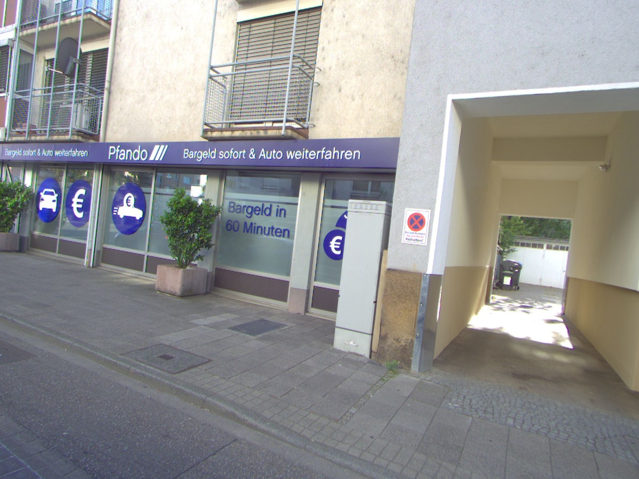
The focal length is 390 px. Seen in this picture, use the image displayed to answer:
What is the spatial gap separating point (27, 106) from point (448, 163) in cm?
1111

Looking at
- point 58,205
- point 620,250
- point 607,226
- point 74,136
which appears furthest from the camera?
point 58,205

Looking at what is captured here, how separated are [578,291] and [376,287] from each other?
340 inches

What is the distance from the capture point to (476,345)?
6.48m

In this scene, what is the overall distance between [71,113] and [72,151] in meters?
0.91

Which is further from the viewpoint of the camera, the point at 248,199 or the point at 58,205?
the point at 58,205

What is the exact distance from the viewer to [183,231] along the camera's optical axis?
7.20m

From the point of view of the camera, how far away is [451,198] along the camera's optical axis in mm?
4723

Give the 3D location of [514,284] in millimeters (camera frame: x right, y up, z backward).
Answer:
(9808, -2214, -19981)

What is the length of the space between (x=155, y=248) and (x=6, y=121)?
6145mm

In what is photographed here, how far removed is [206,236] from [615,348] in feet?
22.7

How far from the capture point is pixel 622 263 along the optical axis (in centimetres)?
610

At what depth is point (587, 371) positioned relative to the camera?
566 centimetres

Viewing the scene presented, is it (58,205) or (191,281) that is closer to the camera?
(191,281)

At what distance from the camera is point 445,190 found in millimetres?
4561

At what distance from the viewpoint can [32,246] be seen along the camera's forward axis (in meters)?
10.9

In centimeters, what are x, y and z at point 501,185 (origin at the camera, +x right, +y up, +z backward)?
(610, 175, -1338)

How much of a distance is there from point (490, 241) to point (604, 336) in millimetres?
4696

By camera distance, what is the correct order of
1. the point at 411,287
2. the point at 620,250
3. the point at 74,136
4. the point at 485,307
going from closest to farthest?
the point at 411,287 < the point at 620,250 < the point at 74,136 < the point at 485,307

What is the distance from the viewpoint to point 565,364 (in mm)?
5890

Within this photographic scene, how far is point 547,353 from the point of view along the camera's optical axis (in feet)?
21.3

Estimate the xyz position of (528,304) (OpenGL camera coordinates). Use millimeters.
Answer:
(8020, -2415, -15201)
